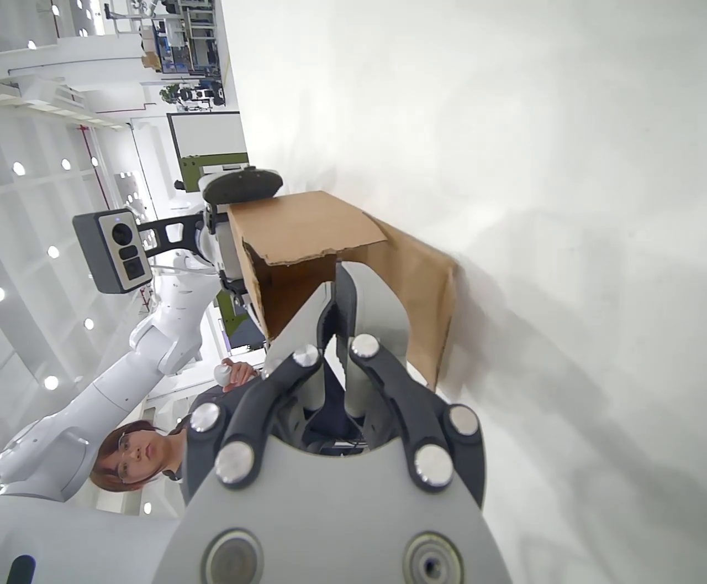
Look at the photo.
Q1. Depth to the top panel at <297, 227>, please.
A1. 160 mm

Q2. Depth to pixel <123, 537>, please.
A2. 301 mm

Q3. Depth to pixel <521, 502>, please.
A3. 103 mm

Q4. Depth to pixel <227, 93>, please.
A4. 4177 mm

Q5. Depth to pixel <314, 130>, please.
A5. 214 mm

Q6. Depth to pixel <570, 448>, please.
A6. 79 mm

